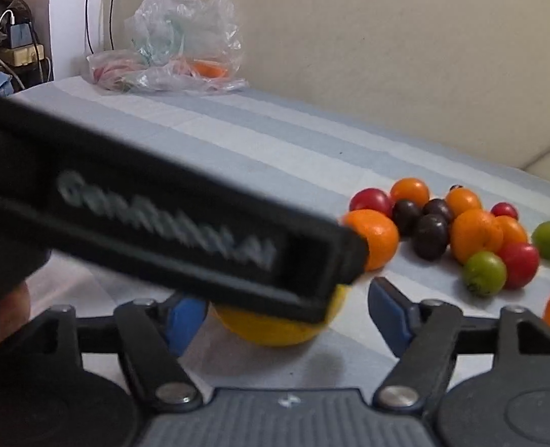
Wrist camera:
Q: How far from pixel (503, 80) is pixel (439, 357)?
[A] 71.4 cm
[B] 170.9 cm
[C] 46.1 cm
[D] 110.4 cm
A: [C]
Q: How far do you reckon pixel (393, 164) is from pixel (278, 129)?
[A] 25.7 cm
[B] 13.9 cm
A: [B]
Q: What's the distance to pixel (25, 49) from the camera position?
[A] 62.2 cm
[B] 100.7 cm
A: [A]
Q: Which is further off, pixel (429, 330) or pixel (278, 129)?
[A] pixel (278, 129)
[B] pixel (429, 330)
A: [A]
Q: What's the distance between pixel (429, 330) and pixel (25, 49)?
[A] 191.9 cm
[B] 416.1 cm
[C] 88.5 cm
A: [C]
